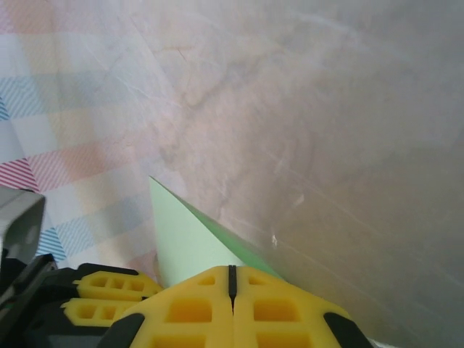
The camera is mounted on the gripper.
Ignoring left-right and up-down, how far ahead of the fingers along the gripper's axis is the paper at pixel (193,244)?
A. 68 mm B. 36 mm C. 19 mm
B
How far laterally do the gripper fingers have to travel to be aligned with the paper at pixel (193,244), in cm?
Left: 1.8 cm.
